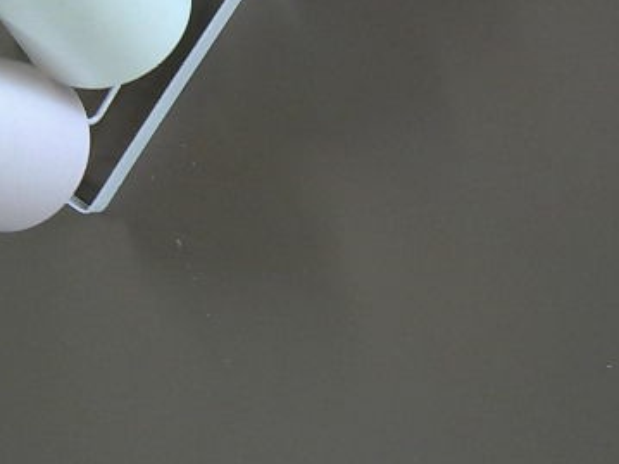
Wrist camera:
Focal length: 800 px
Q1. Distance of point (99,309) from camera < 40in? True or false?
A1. True

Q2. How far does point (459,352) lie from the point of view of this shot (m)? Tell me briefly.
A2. The camera is separated from point (459,352) by 0.407m.

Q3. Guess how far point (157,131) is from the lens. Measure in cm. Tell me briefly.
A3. Point (157,131) lies at roughly 43.8cm from the camera.

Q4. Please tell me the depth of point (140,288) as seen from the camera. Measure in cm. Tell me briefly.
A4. Looking through the camera, point (140,288) is about 44.2cm away.

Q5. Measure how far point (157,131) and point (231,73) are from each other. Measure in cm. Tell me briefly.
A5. From point (157,131) to point (231,73) it is 5.1cm.

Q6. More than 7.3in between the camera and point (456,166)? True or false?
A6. True

